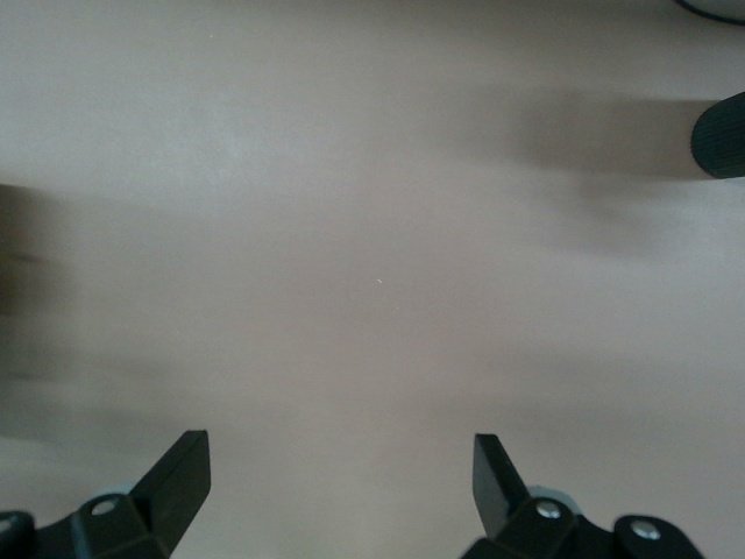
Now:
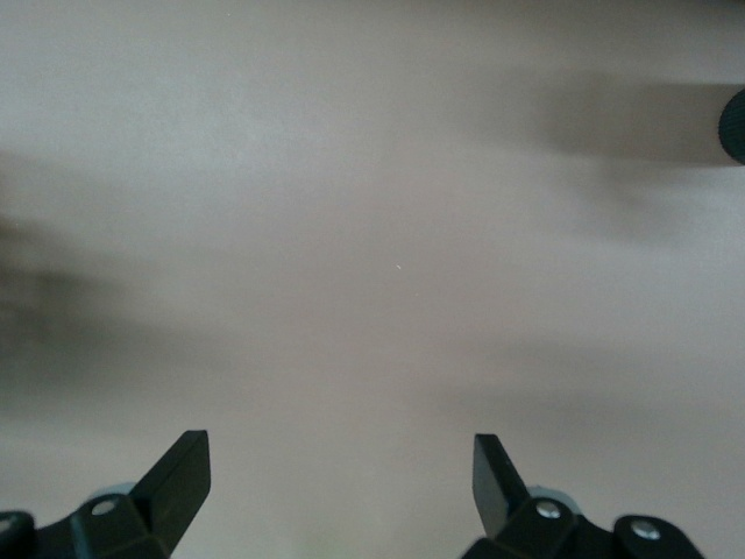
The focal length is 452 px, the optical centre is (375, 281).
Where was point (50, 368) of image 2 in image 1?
[33, 384]
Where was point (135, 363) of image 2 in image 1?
[118, 379]
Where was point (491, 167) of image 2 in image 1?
[469, 182]
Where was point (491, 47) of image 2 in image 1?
[467, 65]
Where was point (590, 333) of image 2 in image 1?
[571, 346]
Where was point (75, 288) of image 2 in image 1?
[58, 303]
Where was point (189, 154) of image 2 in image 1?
[172, 171]
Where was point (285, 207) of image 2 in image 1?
[267, 223]
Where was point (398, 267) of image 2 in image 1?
[379, 281]
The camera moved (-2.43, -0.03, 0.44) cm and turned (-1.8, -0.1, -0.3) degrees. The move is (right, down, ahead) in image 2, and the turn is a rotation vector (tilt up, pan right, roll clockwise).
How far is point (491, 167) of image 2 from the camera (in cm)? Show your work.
In image 1: (469, 182)
Lens distortion: small
Without the rotation = (469, 182) rotated by (1.8, 0.1, 0.3) degrees = (471, 167)
Shift in x = 471 − 491 = -20 px
Pixels from centre = 471 − 375 = 96 px
Depth = (focal length × move right − pixels from centre × move ahead) / shift = (452 × (-2.43) − 96 × 0.44) / (-20) = (-1098.36 − 42.24) / (-20) = -1140.6 / (-20) = 57.0 cm
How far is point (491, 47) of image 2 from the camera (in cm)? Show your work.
In image 1: (467, 65)
Lens distortion: small
Without the rotation = (467, 65) rotated by (1.8, 0.1, 0.3) degrees = (470, 48)
Shift in x = 470 − 491 = -21 px
Pixels from centre = 470 − 375 = 95 px
Depth = (focal length × move right − pixels from centre × move ahead) / shift = (452 × (-2.43) − 95 × 0.44) / (-21) = (-1098.36 − 41.8) / (-21) = -1140.16 / (-21) = 54.3 cm
